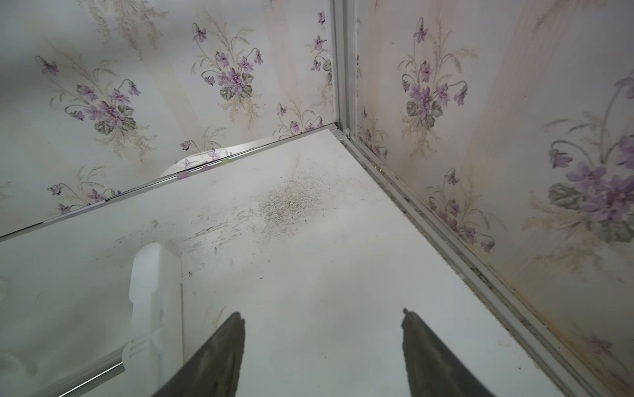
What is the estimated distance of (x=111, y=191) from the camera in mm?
467

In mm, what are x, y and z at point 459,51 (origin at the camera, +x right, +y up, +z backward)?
(156, 151, -247)

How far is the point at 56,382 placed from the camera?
226mm

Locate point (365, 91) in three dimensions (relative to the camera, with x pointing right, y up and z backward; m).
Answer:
(0.092, 0.195, -0.443)

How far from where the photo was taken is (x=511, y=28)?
0.198 m

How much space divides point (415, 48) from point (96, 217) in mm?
570

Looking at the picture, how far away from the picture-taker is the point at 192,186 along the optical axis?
0.414 metres

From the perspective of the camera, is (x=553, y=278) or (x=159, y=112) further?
(x=159, y=112)

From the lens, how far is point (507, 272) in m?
0.281

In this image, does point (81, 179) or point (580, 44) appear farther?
point (81, 179)

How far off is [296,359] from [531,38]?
340 mm

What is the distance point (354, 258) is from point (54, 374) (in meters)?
0.338

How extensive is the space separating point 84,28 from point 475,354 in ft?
2.091

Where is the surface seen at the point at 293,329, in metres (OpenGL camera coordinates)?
(-0.027, -0.130, -0.235)

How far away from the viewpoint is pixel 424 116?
1.059ft

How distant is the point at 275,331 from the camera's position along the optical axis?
0.772ft

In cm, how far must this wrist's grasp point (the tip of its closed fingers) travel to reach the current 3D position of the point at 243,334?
3.4

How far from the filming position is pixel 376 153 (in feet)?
1.565

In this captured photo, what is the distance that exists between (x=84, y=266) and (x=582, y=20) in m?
0.591

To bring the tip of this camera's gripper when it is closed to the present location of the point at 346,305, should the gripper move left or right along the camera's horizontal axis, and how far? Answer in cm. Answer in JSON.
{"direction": "right", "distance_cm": 2.9}

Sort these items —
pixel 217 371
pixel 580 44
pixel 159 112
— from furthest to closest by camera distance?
pixel 159 112
pixel 580 44
pixel 217 371

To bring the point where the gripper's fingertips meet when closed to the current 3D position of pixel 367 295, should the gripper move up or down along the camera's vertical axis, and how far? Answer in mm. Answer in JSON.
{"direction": "down", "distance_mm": 52}

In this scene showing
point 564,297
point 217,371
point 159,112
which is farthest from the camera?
point 159,112

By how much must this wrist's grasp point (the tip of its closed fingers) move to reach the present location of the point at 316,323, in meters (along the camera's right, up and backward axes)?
(-0.003, -0.074, -0.141)

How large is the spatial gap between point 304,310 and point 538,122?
285 millimetres

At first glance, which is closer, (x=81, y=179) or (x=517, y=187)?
(x=517, y=187)

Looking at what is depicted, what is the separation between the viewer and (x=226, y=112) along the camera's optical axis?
477 millimetres
